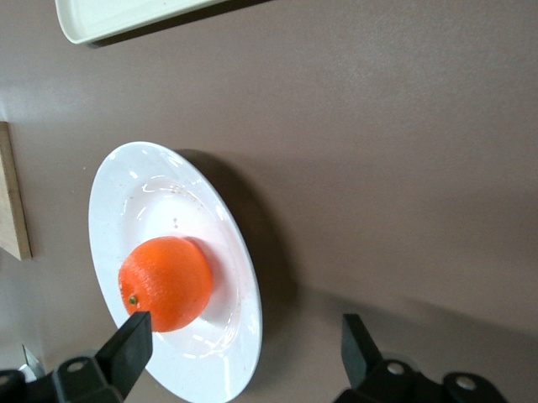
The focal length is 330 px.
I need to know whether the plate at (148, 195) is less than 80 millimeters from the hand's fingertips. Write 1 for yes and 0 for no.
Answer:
0
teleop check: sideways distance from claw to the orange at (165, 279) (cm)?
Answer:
About 6.4 centimeters left.
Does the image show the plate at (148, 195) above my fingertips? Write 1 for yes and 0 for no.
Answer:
1.
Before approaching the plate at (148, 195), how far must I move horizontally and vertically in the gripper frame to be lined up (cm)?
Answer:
It's 9.8 centimeters left and 5.2 centimeters up.
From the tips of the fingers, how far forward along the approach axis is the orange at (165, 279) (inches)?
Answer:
2.7 inches forward.
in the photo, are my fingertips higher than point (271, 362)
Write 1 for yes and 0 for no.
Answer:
1.
